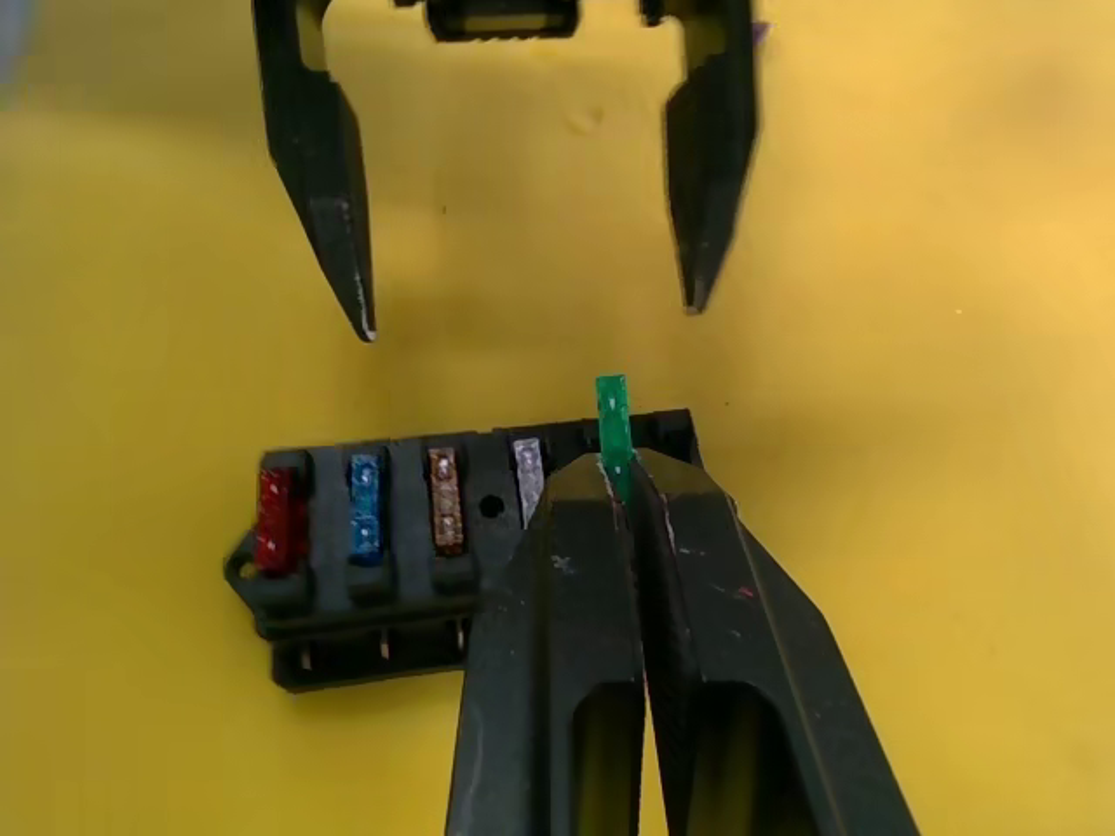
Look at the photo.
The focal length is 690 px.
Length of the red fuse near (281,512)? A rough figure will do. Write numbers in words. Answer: Nineteen millimetres.
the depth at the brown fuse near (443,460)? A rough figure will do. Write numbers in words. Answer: One hundred thirty millimetres.
